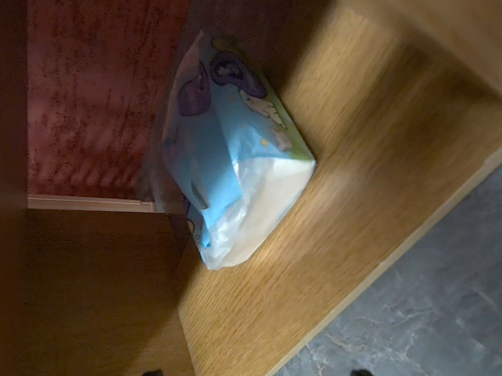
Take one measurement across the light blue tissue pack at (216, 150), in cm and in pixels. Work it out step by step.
Physical span ≈ 8.4 cm
Edges: (172, 176), (285, 110)
Span in pixels = √((285 − 172)² + (176 − 110)²) = 131 px
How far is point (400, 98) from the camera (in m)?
0.13
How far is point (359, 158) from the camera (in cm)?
14.5
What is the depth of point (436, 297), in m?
0.14
